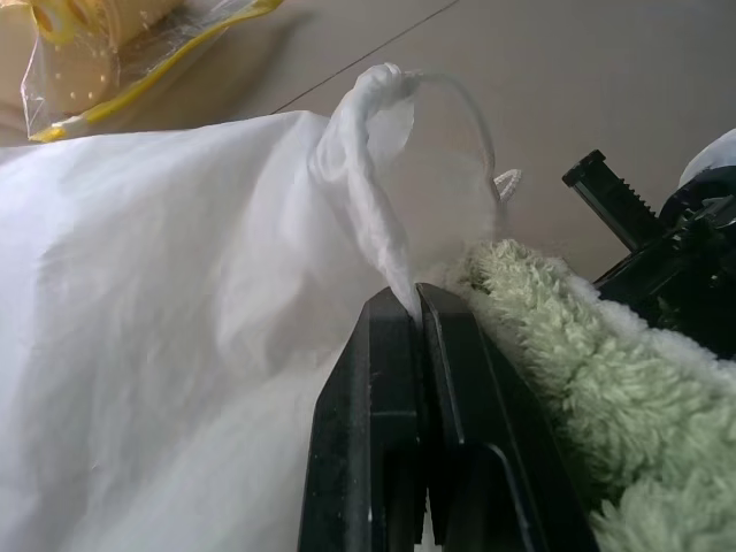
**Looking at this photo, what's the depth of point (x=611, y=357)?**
Depth: 6.9 cm.

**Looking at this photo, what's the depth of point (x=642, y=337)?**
Depth: 7.1 cm.

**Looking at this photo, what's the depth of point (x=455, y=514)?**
Depth: 6.0 cm.

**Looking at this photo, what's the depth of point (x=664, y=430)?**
Depth: 6.2 cm.

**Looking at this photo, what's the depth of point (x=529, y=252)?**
Depth: 9.3 cm.

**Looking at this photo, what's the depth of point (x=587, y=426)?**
Depth: 6.8 cm.

